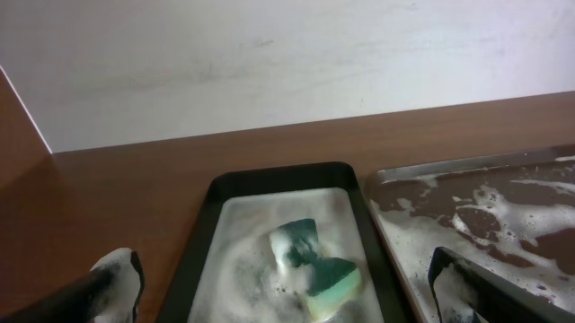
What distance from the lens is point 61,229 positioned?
1.322ft

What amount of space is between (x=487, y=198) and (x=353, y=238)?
0.575 feet

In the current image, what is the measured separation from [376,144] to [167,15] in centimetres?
43.8

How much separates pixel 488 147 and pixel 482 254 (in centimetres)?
23.5

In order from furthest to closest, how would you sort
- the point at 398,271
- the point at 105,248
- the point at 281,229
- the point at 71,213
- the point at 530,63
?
the point at 530,63, the point at 71,213, the point at 105,248, the point at 281,229, the point at 398,271

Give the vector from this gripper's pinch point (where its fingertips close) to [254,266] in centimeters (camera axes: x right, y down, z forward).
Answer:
(-3.4, 7.4, 20.8)

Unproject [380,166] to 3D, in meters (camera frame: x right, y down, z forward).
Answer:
(0.140, 0.005, 0.441)

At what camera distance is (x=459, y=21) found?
527 mm

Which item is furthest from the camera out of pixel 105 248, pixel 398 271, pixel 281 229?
pixel 105 248

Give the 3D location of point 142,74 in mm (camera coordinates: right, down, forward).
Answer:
(-286, -173, 570)

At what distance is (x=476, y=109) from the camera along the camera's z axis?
1.887 ft

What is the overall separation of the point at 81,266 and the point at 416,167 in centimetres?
44.1

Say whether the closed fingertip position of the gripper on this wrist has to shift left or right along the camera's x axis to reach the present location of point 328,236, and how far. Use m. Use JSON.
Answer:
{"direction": "right", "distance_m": 0.046}

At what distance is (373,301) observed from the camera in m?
0.25

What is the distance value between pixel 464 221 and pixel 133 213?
0.43 meters

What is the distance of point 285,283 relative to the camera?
0.28m

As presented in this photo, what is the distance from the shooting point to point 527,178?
1.214 feet

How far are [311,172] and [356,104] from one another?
0.893 feet

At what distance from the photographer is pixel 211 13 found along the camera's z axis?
51.8 cm

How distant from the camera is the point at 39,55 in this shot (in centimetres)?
55.3

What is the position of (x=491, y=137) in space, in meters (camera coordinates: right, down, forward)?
(0.335, -0.042, 0.475)

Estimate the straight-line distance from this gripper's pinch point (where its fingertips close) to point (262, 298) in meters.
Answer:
0.20

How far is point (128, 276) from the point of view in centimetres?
8.8

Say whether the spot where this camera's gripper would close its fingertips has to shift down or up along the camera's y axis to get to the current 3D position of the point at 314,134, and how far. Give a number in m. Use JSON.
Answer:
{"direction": "up", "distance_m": 0.090}

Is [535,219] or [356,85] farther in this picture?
[356,85]

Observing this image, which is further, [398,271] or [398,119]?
[398,119]
